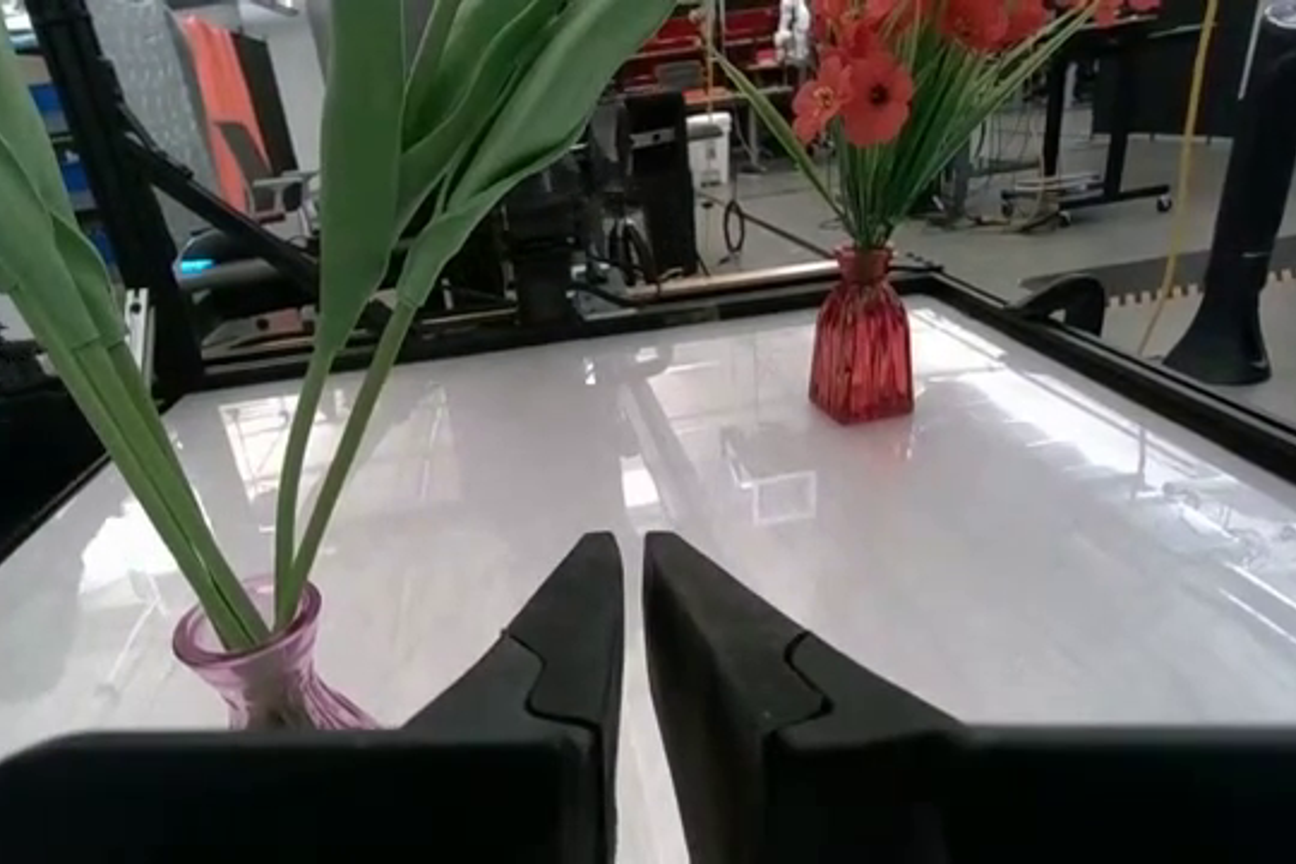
Question: how long is the vase seen at (860, 375) actually, not in the image
Answer: about 10.7 cm

Question: The vase seen at (860, 375): how wide?
Answer: about 5.5 cm

